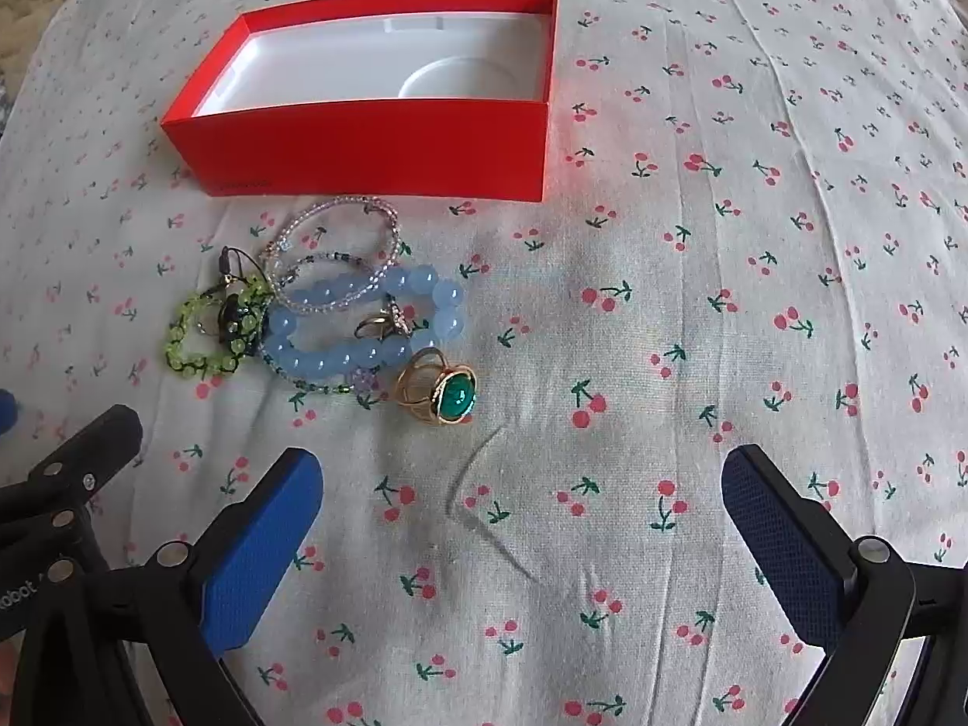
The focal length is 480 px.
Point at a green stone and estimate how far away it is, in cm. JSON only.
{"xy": [459, 389], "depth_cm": 15.9}
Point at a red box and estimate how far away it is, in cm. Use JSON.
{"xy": [235, 123], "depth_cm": 16.3}
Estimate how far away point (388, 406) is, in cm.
16.8
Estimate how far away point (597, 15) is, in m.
0.252
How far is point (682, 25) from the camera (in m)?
0.252
